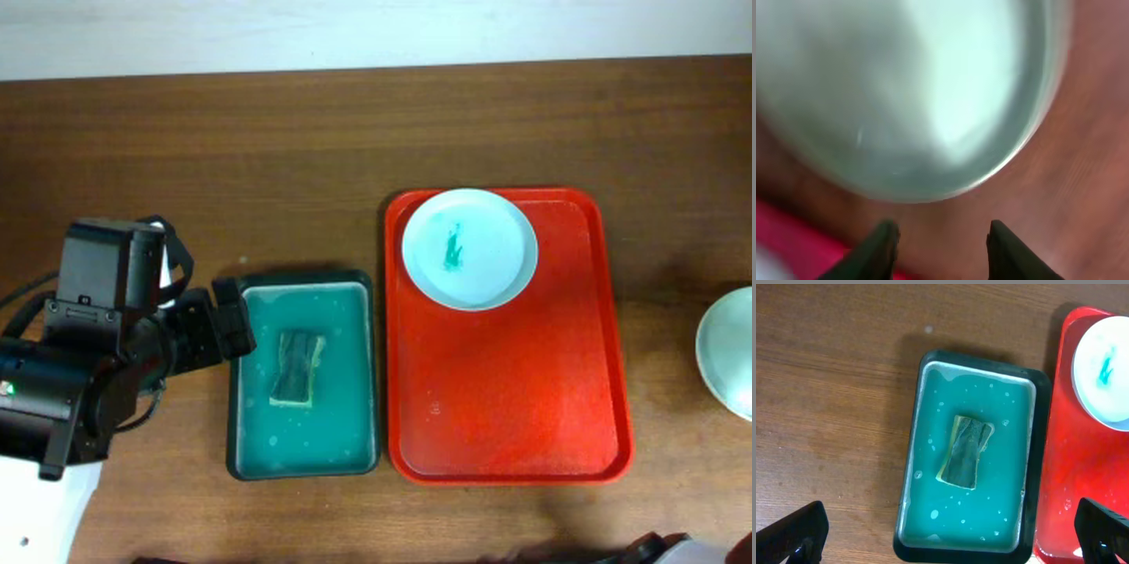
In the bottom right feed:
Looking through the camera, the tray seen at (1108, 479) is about 39.7 centimetres away.
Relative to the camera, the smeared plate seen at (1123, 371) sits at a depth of 41.3 centimetres.
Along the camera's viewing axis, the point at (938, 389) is 35.7 centimetres out.
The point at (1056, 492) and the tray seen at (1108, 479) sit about 9.8 centimetres from each other.
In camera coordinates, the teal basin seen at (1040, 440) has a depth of 36.3 centimetres.
